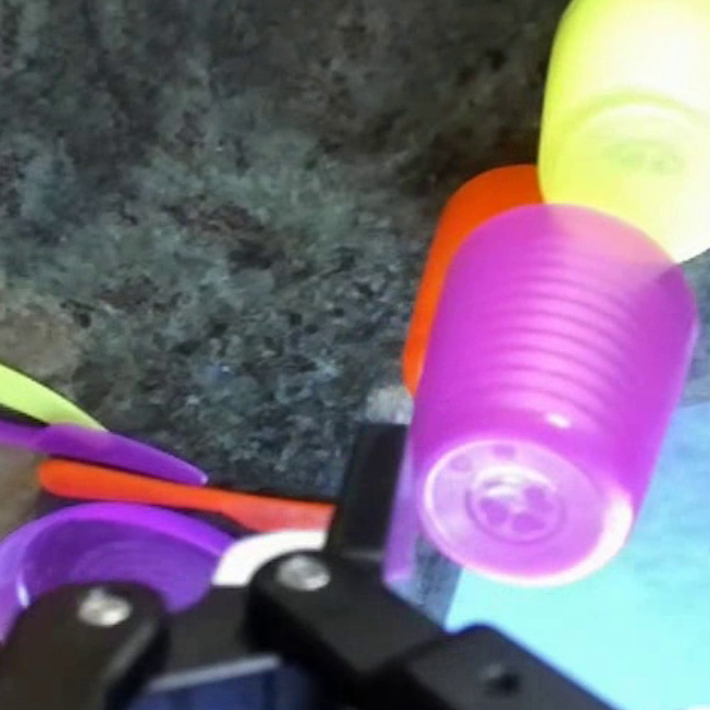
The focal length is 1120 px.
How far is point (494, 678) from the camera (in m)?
0.092
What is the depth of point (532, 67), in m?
0.377
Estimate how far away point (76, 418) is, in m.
0.517
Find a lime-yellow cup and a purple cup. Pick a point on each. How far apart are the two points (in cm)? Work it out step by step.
Lime-yellow cup: pixel (668, 63), depth ~ 29.9 cm
Purple cup: pixel (567, 316), depth ~ 27.2 cm
Difference in the image plane ~ 7.5 cm
Depth difference = 29.9 - 27.2 = 2.7 cm
Total distance = sqrt(difference in the image plane**2 + depth difference**2) = sqrt(7.5**2 + 2.7**2) = 8.0 cm
